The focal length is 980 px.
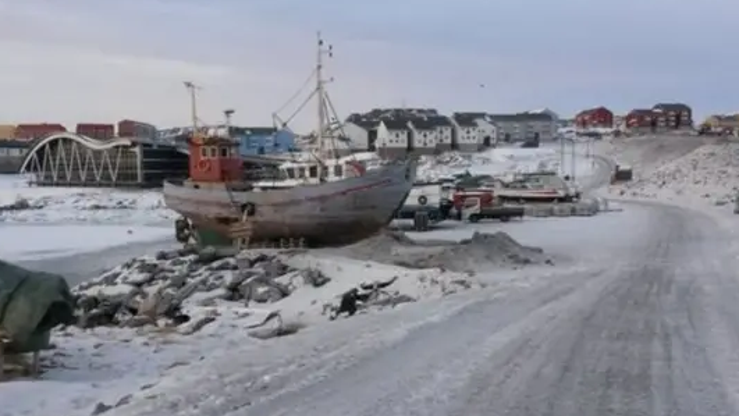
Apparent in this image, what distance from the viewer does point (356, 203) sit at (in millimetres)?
28938

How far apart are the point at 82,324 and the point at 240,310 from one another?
9.26 feet

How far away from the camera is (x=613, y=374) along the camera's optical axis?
10167 millimetres

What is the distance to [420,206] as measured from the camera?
133ft

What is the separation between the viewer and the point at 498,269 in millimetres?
20512

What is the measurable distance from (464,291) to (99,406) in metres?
8.77

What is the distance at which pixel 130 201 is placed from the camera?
232ft

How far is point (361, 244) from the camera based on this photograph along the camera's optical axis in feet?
88.9

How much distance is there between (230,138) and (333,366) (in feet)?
78.7

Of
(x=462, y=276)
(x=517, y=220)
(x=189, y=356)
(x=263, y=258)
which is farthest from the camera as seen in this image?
(x=517, y=220)

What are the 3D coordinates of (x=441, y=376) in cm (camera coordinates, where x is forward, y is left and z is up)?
(1002, -74, -171)

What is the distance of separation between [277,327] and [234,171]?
17.9 meters

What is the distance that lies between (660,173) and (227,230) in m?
51.4

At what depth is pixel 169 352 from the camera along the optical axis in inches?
518

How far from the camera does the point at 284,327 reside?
14874mm

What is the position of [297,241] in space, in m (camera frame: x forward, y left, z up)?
(29.19, 2.15, -0.99)

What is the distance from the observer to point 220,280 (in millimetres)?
22337

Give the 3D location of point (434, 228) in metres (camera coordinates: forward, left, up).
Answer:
(36.79, -2.44, -0.78)

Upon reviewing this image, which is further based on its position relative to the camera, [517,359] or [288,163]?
[288,163]

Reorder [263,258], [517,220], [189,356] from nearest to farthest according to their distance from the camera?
[189,356], [263,258], [517,220]

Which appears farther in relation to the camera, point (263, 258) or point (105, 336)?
point (263, 258)

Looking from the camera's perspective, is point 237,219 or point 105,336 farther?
point 237,219

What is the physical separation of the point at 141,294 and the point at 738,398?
48.1ft
